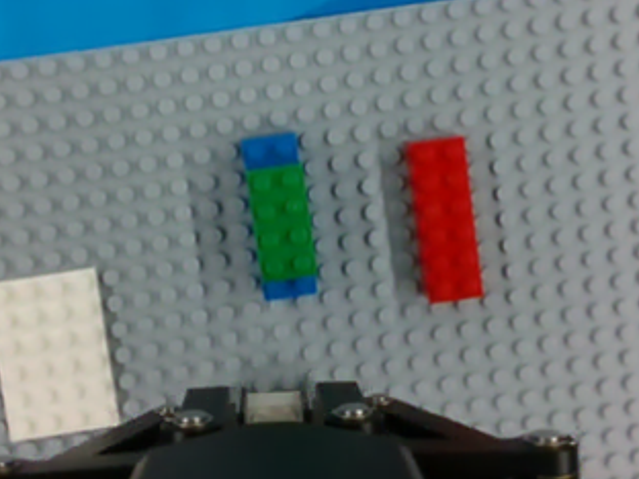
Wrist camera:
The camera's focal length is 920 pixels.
> Width of the small red Lego block near (435, 156) greater than 2 inches? Yes or no?
no
> distance camera the small red Lego block near (435, 156)
Measure in inches. Roughly is fine.
About 11 inches.
> What is the true length of the small red Lego block near (435, 156), not its size in pixels, in inches? Roughly is fine.
Estimated 2 inches.
